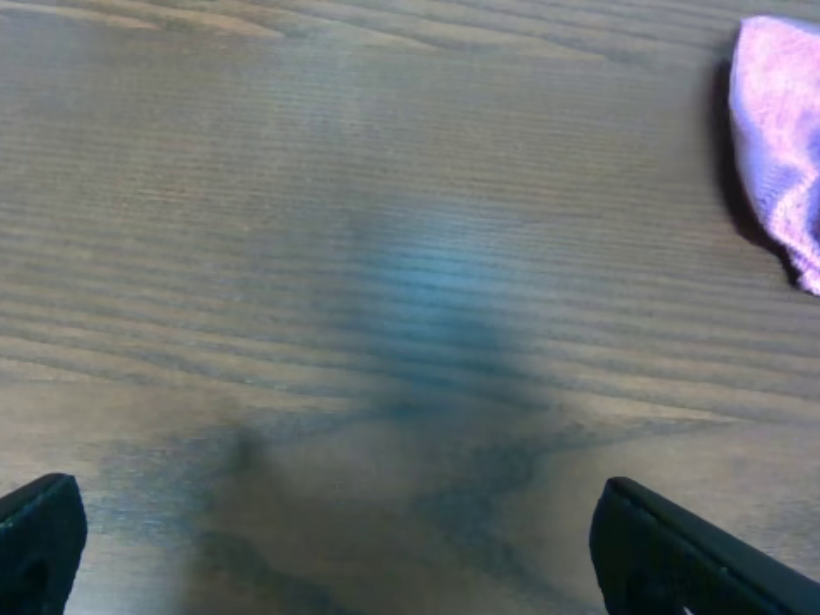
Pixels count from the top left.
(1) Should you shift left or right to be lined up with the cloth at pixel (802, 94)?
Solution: right
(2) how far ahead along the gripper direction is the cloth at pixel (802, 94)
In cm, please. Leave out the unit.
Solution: 20.1
